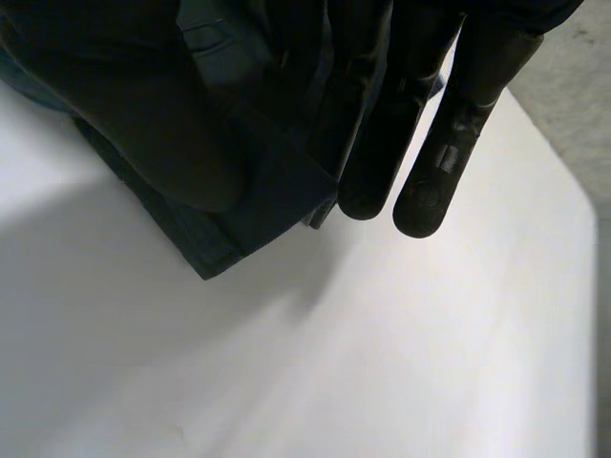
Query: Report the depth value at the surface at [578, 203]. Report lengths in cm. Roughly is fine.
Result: Around 55 cm
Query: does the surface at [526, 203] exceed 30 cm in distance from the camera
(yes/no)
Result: Yes
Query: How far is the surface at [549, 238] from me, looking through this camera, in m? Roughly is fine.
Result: Around 0.45 m
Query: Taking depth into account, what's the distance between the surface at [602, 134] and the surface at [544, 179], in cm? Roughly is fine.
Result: Around 13 cm
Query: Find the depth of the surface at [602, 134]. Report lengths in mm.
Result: Around 545 mm
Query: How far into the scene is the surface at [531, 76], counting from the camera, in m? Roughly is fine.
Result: Around 0.56 m
